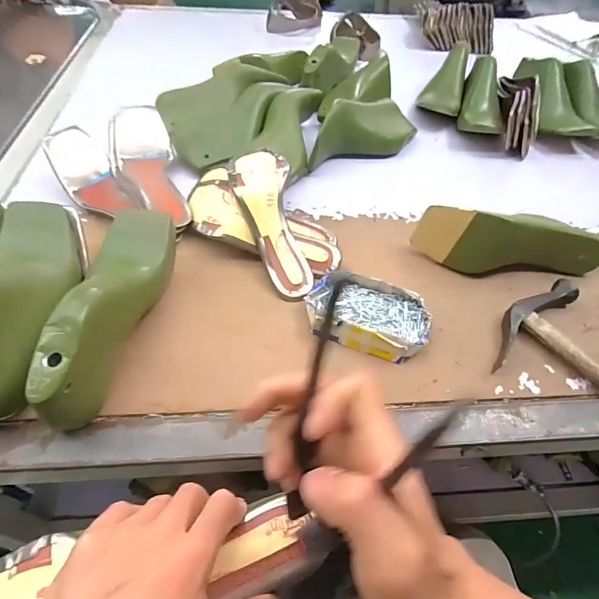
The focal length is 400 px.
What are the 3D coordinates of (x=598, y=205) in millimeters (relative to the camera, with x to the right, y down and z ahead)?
(470, -148, 626)

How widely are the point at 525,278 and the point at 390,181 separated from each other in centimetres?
25.0

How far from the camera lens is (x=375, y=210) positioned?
0.57 m

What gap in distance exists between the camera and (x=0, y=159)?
606mm

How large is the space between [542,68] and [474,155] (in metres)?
0.23

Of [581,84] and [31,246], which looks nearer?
[31,246]

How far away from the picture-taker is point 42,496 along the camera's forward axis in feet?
2.25

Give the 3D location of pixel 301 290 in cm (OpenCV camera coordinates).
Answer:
(0.3, -1.0, 46.1)

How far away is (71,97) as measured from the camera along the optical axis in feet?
2.36

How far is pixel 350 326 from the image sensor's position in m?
0.41

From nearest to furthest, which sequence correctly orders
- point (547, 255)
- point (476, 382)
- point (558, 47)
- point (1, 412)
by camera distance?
point (1, 412)
point (476, 382)
point (547, 255)
point (558, 47)

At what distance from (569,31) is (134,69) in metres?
1.11

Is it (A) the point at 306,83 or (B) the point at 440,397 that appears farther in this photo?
(A) the point at 306,83

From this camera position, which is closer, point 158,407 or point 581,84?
point 158,407

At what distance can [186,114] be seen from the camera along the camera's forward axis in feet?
2.14

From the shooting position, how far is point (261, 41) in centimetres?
99.1

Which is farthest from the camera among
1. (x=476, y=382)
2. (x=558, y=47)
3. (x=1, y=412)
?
(x=558, y=47)

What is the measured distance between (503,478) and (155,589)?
69.7 centimetres

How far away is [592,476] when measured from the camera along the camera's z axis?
0.70m

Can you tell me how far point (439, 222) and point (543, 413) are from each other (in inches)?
9.20

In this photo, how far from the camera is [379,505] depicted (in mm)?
165

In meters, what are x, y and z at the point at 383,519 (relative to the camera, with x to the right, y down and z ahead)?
(0.034, 0.090, 0.163)

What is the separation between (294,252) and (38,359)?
27.9cm
